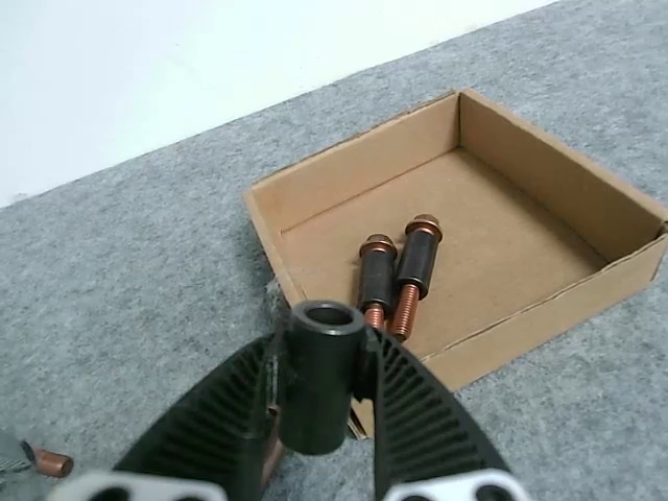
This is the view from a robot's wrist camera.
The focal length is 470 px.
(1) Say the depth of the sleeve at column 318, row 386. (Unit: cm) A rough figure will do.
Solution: 12 centimetres from the camera.
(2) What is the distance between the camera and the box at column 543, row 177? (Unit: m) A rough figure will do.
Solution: Roughly 0.25 metres from the viewpoint.
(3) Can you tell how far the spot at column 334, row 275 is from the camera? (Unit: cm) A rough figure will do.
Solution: Roughly 27 centimetres.
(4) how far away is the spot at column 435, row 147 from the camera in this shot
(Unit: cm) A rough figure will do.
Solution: 31 centimetres or so.
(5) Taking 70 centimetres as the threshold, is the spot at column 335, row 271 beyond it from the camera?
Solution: No
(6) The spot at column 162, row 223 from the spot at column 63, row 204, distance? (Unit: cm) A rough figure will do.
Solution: 12 centimetres or so.
